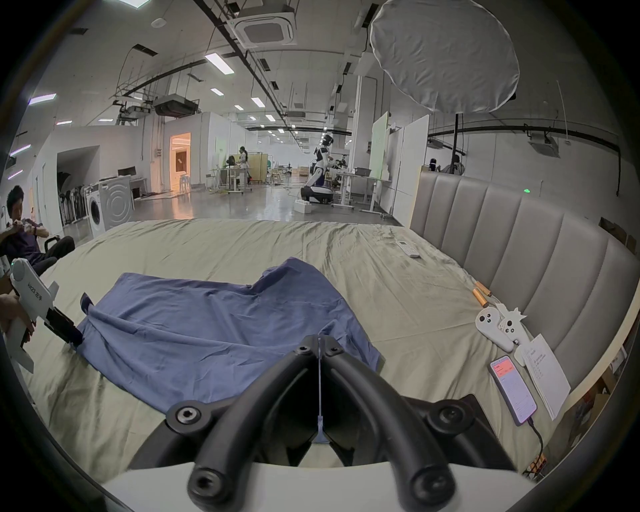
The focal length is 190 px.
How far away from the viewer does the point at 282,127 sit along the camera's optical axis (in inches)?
237.80

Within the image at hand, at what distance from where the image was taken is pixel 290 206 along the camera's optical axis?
3.721 m

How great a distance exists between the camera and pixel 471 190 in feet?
1.806

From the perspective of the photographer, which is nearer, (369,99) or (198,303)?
(198,303)

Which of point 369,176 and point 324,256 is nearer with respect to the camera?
point 324,256

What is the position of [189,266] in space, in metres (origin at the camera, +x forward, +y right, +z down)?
(0.484, -0.395, 0.029)

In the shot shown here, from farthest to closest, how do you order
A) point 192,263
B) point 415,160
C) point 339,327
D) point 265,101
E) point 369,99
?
point 265,101
point 369,99
point 415,160
point 192,263
point 339,327

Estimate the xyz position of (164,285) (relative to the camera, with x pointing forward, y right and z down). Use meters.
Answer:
(0.382, -0.409, 0.076)

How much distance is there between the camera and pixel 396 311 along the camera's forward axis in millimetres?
398

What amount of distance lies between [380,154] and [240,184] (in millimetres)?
4536

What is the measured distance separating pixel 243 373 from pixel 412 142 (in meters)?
3.310

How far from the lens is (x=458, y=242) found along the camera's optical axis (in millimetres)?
634

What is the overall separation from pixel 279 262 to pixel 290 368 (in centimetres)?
50.1

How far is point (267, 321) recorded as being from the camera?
346mm

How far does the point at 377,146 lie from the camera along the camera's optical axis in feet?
11.662

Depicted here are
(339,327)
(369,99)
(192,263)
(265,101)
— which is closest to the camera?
(339,327)

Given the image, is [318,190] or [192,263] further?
[318,190]

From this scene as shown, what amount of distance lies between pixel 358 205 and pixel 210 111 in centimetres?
636.0

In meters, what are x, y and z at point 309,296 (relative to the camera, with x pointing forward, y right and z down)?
(0.424, -0.026, 0.092)

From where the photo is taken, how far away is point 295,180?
21.122ft

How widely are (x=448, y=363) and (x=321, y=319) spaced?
0.270m

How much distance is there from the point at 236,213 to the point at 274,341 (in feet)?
10.873

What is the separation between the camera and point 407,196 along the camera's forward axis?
2664 millimetres
